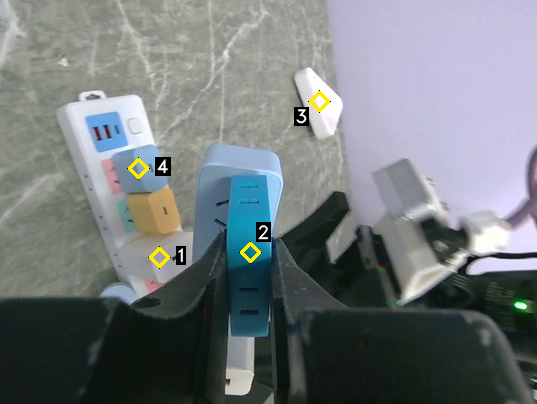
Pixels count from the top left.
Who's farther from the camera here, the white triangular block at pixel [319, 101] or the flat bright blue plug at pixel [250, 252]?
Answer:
white triangular block
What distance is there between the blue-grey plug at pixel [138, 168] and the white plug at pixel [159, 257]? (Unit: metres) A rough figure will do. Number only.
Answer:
0.08
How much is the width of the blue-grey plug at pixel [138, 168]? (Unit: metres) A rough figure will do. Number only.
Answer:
0.05
